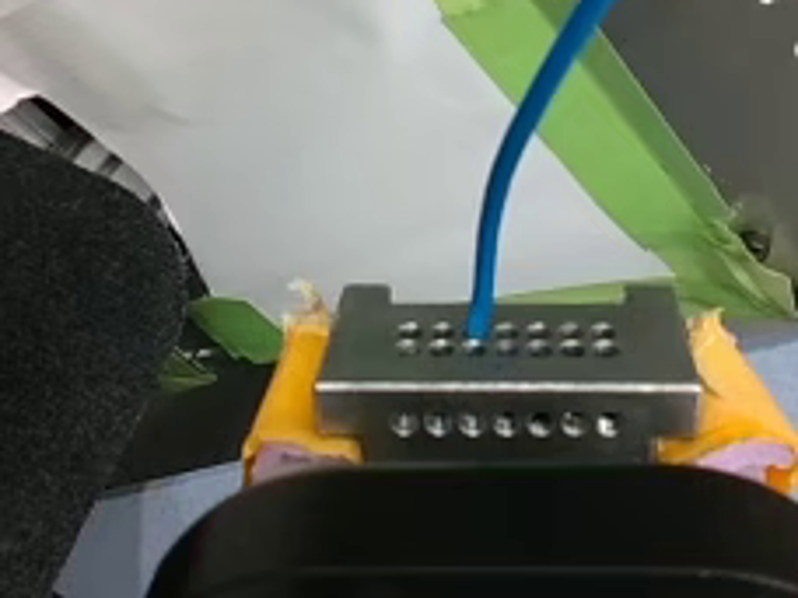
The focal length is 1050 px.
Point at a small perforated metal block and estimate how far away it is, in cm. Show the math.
Pixel: (561, 389)
Opposite edges: (320, 374), (694, 374)
Size in the image = 694 - 320 = 374 px
Real size ≈ 4.0 cm
Depth = focal length * real size / size in the image = 1050 * 4.0 / 374 = 11.2 cm
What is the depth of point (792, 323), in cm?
35.3
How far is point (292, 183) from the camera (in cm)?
42.1
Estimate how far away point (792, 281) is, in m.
0.341
